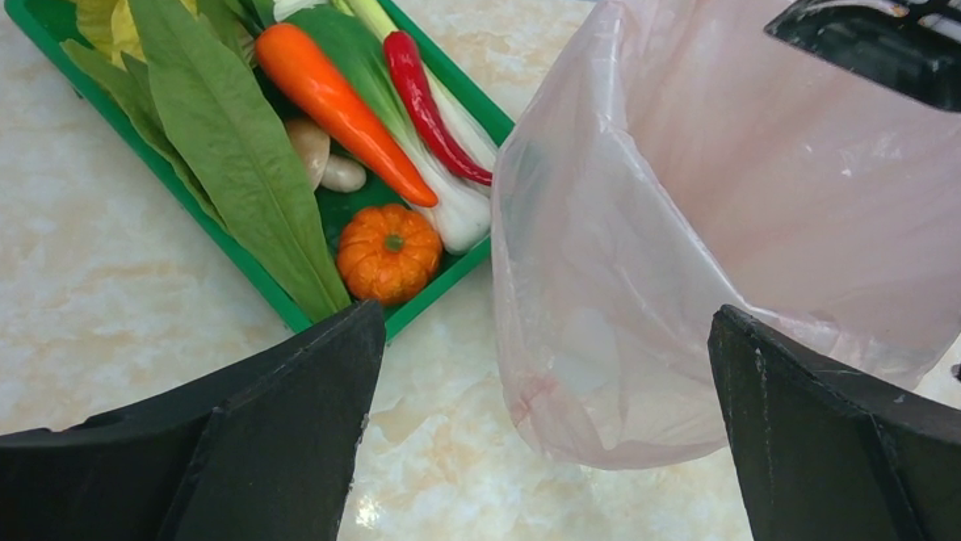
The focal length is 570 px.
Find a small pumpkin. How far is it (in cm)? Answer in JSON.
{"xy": [390, 244], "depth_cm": 42.1}
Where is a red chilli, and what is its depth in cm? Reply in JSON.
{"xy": [402, 54], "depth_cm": 44.8}
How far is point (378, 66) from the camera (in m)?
0.459
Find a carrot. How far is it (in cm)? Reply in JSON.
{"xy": [293, 61], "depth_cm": 40.7}
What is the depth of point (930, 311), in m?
0.255
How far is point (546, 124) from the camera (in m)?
0.276
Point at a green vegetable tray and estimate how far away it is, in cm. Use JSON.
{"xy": [42, 15], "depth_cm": 42.5}
